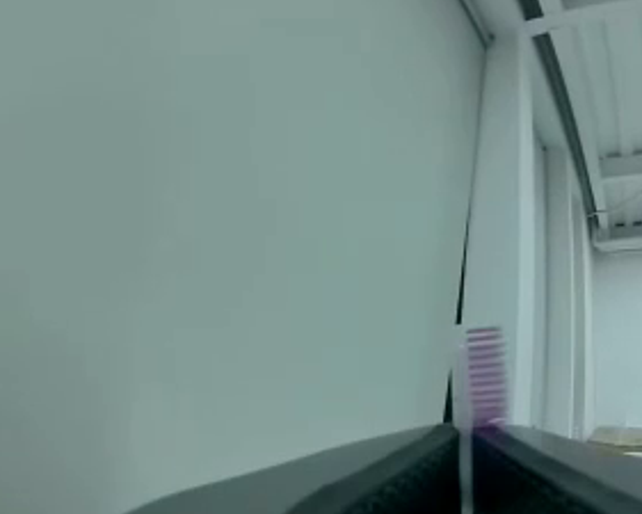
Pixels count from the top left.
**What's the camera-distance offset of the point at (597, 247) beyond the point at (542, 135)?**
1325 millimeters

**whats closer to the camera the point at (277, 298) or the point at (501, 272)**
The point at (277, 298)

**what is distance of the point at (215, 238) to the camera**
526 millimeters

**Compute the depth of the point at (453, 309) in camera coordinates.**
1019 millimeters

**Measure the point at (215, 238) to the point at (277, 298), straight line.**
140 millimeters

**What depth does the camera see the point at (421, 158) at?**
922 millimeters

